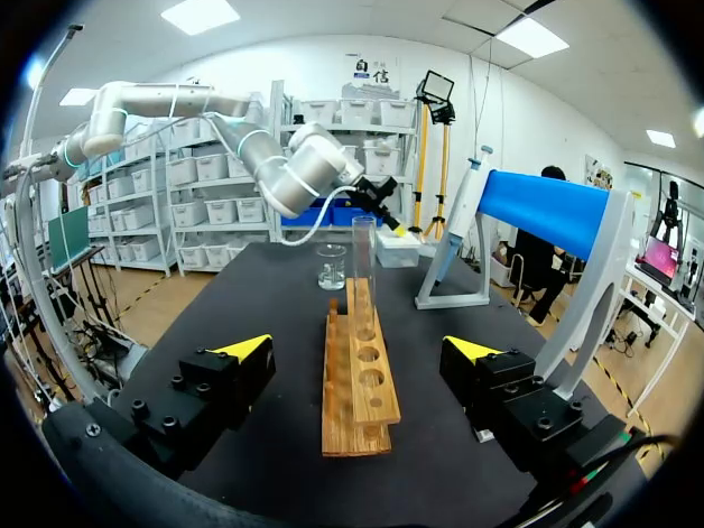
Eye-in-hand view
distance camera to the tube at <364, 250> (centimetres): 20.1
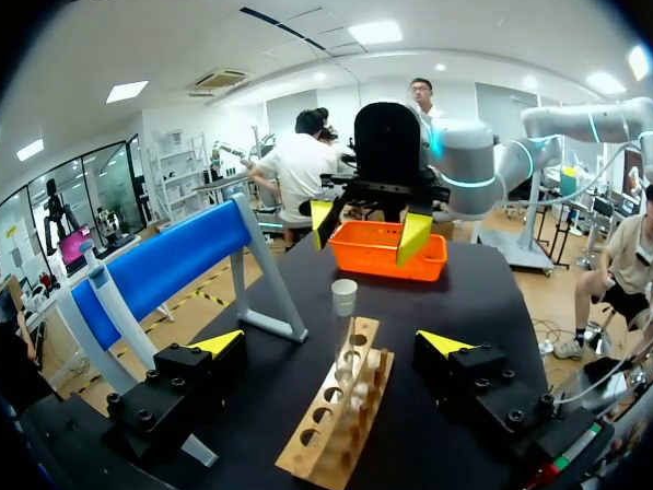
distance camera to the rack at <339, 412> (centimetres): 19.9
